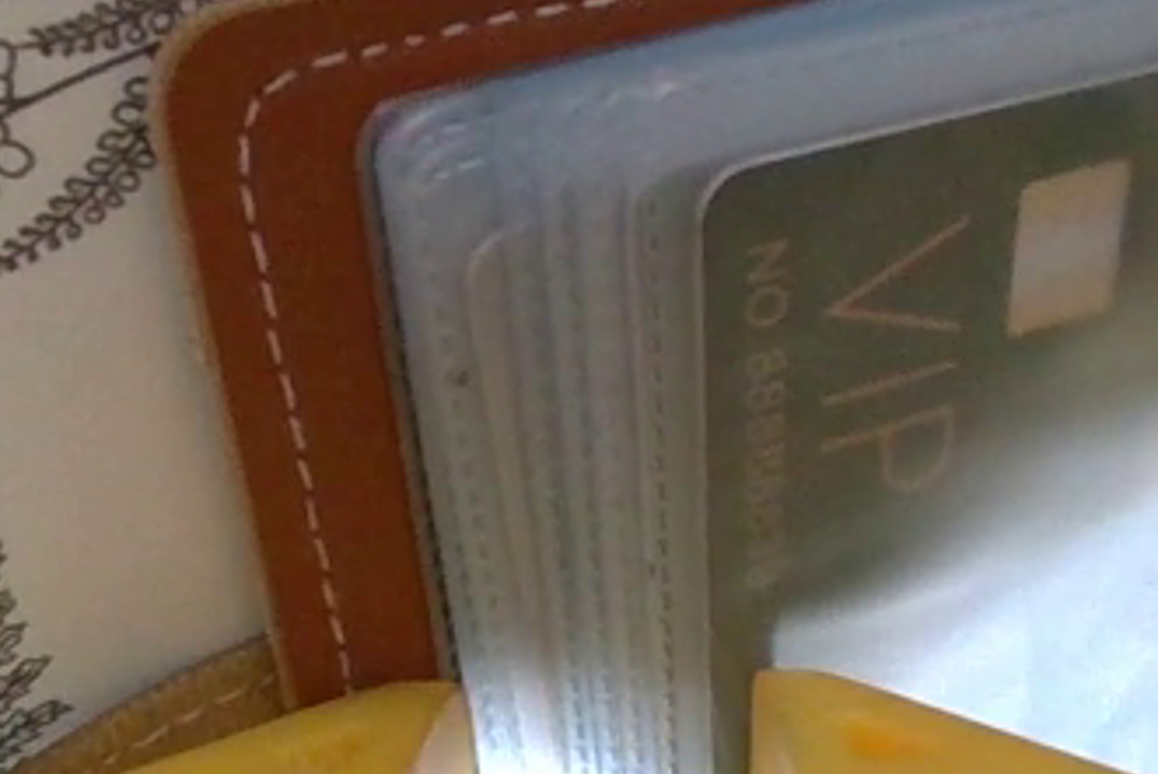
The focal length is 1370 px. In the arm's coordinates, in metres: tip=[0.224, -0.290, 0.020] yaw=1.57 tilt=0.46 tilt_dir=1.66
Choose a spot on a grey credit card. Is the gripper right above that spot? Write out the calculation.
Grey credit card: pixel (1016, 408)
Where the gripper would land: (597, 732)
Offset right in the picture ≈ 0.031 m
Offset up in the picture ≈ 0.020 m
Picture right, in the arm's axes = (cos(yaw), sin(yaw)) = (cos(1.57), sin(1.57)) = (0.001, 1.000)
Picture up, in the arm's axes = (-sin(yaw), cos(yaw)) = (-1.000, 0.001)
Move = offset right × picture right + offset up × picture up = 0.031 × (0.001, 1.000) + 0.020 × (-1.000, 0.001) = (-0.020, 0.031) m
Target = tip + move = (0.224, -0.290) + (-0.020, 0.031) = (0.204, -0.259) m
Distance to move = √((-0.020)² + 0.031²) = 0.037 m
Lined up (within 0.02 m)? 0.037 ≥ 0.02, so no
